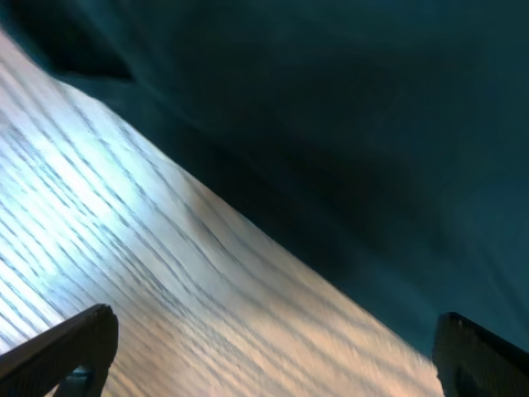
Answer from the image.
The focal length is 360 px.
can u tell if the dark fabric at (402, 127) is left or right of gripper

right

From the fingertips, how far forward (along the gripper axis) is the dark fabric at (402, 127)?

49 mm

you need to point at the dark fabric at (402, 127) - up or down in your camera picture?

up

